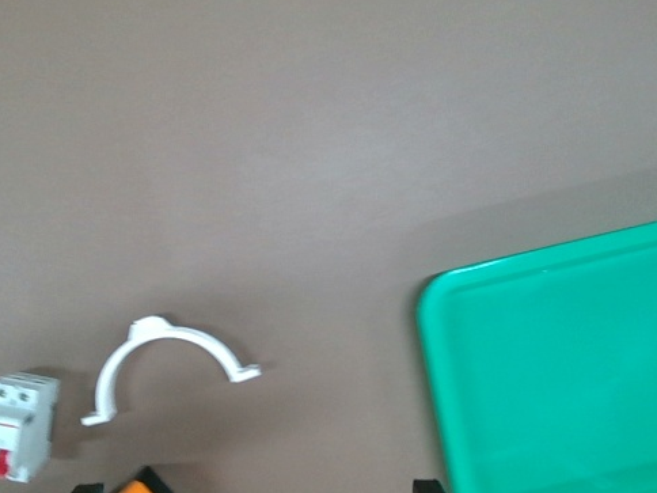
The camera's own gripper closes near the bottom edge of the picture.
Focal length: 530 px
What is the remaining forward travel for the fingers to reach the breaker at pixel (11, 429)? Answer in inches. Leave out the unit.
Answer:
8.8
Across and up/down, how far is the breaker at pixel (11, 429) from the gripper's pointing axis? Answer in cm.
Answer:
19.9 to the left and 6.4 down
